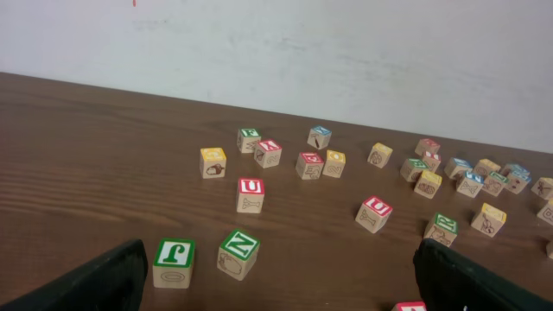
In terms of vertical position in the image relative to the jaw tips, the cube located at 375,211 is further up.
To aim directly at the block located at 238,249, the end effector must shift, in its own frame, down.
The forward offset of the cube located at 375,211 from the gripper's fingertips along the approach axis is 0.210 m.
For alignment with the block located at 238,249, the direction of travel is left.
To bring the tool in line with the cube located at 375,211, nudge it right.
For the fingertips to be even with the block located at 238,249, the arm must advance 0.124 m.
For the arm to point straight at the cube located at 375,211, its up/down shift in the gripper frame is 0.141 m down.
